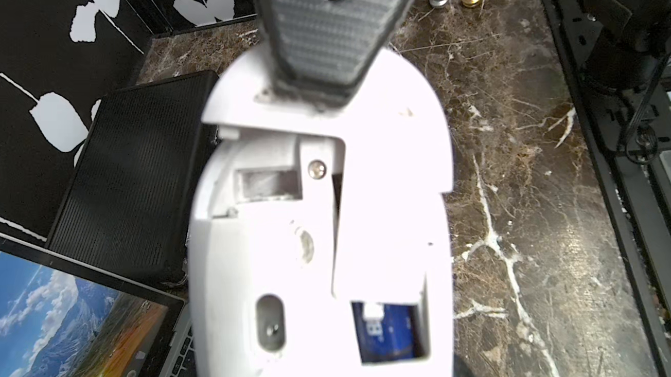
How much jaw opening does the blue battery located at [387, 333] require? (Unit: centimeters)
It measures about 1.2 cm.
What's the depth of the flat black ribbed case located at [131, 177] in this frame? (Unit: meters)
That's 0.462 m.
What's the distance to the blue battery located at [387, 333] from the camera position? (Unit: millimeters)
Close to 72 mm.
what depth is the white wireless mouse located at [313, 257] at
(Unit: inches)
The camera is 2.8 in from the white wireless mouse located at [313, 257].
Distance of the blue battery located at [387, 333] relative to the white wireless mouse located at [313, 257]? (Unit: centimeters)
Approximately 2.1 cm.
